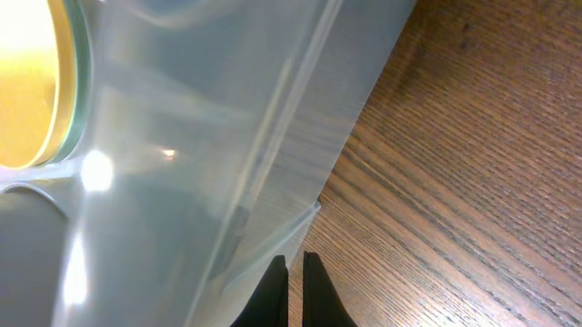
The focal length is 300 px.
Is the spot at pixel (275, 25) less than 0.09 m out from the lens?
No
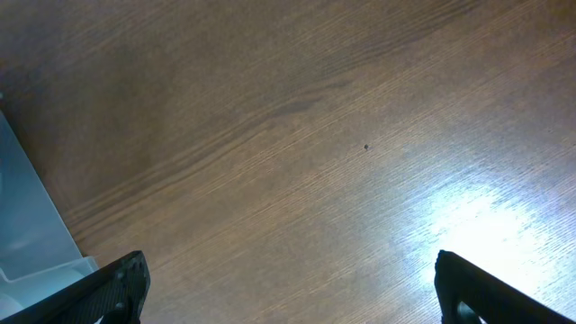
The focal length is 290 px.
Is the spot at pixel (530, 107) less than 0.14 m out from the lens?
No
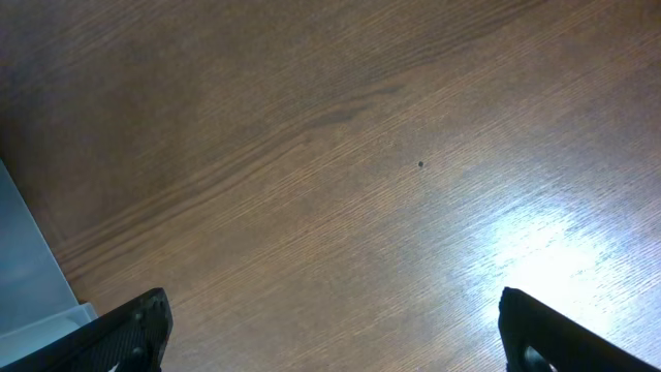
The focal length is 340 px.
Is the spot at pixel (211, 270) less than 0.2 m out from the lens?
No
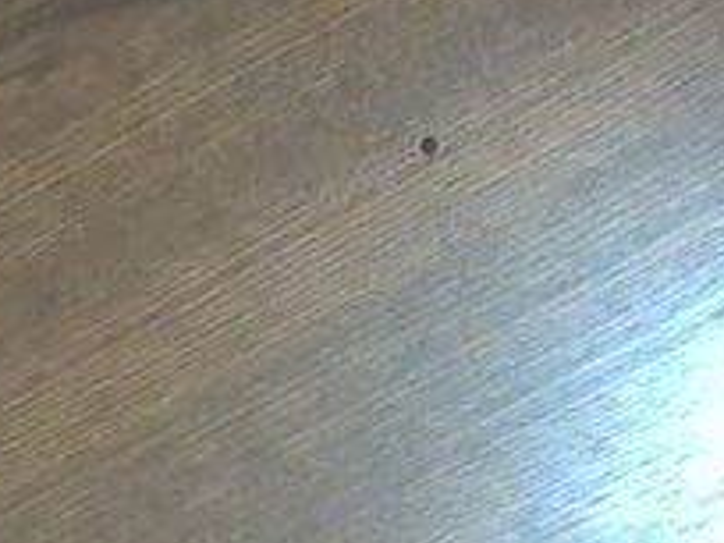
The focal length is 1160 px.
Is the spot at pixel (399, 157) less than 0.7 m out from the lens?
Yes
